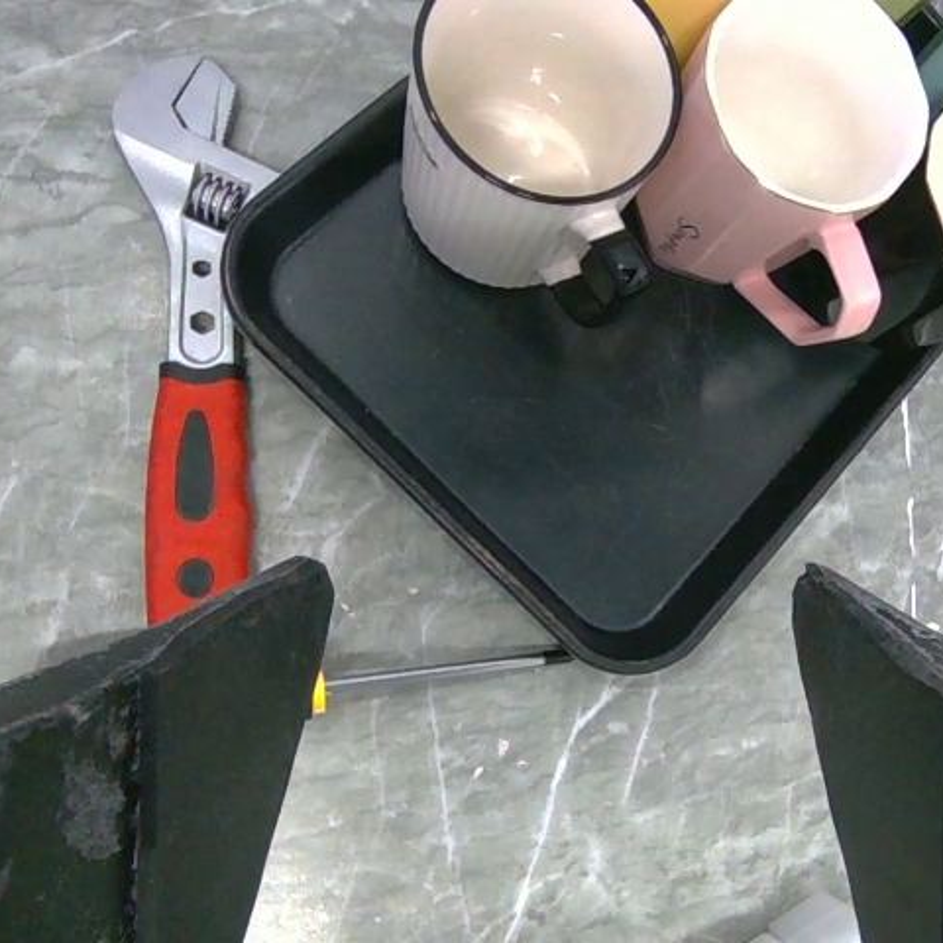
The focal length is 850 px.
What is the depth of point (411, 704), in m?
0.331
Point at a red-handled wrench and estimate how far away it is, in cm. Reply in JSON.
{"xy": [173, 107], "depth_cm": 32.0}
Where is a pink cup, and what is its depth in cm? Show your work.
Pixel: (804, 116)
Edges: (681, 115), (890, 195)
Span in pixels = √((890 - 681)² + (195 - 115)²) = 224 px
Actual span ≈ 7.4 cm
Distance = focal length · actual span / span in pixels = 850 · 7.4 / 224 = 28.1 cm
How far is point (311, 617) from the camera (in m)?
0.141
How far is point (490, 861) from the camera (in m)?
0.332
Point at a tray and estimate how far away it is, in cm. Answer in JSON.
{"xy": [619, 452], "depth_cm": 36.3}
